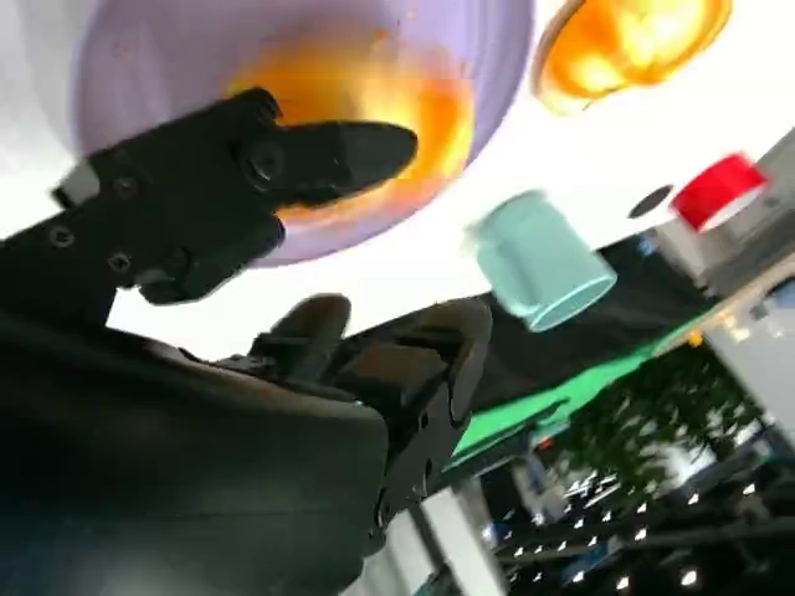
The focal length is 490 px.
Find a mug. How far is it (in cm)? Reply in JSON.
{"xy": [542, 270], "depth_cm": 36.6}
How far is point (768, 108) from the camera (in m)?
0.48
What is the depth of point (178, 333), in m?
0.34
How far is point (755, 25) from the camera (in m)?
0.34
